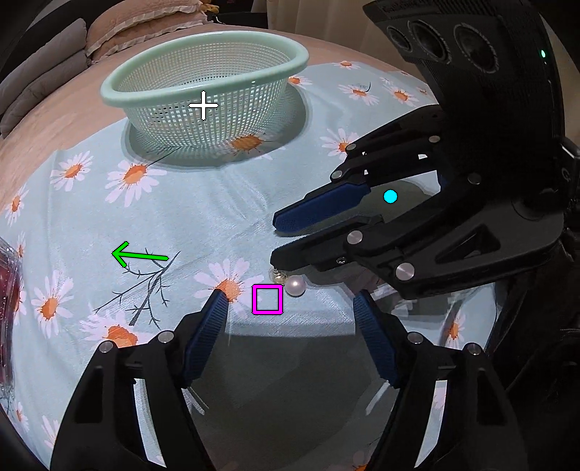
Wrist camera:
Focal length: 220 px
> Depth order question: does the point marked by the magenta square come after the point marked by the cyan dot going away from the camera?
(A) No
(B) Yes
A
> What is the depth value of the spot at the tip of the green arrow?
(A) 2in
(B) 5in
B
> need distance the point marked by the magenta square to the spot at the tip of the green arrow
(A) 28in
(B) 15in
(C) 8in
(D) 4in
D
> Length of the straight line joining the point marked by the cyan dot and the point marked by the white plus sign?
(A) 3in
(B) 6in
B
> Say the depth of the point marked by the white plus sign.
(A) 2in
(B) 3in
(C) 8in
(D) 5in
D
